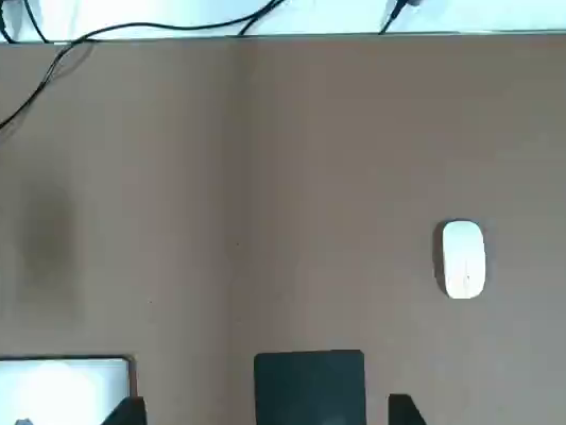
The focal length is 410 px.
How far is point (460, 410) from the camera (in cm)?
60.7
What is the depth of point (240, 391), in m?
0.609
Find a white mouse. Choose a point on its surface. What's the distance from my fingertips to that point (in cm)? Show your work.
Where the fingertips would meet: at (270, 397), depth ≈ 15.6 cm
White mouse: at (463, 236), depth ≈ 59.1 cm
Ahead = object depth - fingertip depth = 59.1 - 15.6 = 43.5 cm
Right of the fingertips ≈ 25.4 cm
Down from the fingertips ≈ -8.0 cm
Total distance = √(ahead² + right² + down²) = √(43.5² + 25.4² + (-8.0)²) = 51.0 cm
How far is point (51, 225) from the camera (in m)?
0.609
